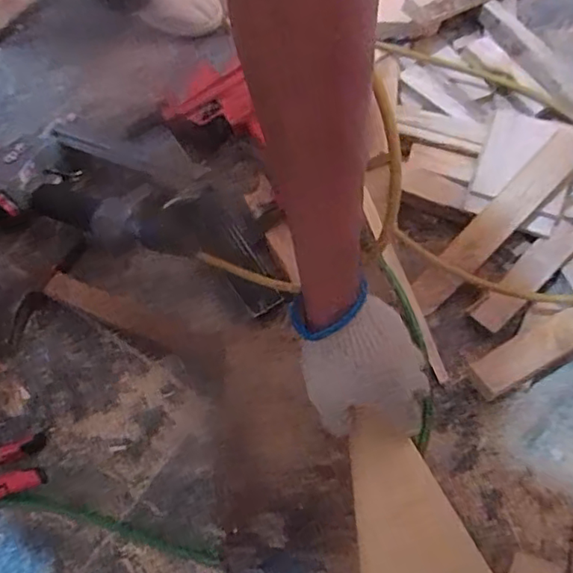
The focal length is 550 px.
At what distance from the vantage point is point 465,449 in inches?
21.59

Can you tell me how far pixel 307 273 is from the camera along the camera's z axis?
0.385m

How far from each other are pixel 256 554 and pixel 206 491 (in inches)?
2.92

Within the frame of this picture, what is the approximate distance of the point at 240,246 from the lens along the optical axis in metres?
0.621

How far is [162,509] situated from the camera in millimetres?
500

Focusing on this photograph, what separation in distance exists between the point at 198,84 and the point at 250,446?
1.393 ft

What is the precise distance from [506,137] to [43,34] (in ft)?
2.061

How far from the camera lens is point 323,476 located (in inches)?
19.46

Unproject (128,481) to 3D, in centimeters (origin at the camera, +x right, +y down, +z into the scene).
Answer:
(-15.4, 19.0, 51.1)

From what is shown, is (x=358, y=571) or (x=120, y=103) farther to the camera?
(x=120, y=103)

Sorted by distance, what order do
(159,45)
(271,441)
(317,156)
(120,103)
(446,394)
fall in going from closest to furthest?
(317,156) < (271,441) < (446,394) < (120,103) < (159,45)

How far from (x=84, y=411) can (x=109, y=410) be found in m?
0.025

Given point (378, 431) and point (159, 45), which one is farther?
point (159, 45)

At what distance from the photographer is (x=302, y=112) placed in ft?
1.039

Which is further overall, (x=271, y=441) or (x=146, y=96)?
(x=146, y=96)

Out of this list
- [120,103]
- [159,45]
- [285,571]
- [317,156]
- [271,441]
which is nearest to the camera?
[317,156]

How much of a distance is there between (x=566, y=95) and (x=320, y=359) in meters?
0.545

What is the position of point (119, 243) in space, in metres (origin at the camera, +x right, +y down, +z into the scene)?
(-0.196, -0.049, 0.637)

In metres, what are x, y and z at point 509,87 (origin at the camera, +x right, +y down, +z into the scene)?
(0.281, -0.252, 0.758)

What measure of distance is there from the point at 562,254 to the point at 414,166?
0.189 metres

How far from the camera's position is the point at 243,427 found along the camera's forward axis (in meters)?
0.521

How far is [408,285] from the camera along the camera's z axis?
60.0 centimetres

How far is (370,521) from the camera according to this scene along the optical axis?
0.477m
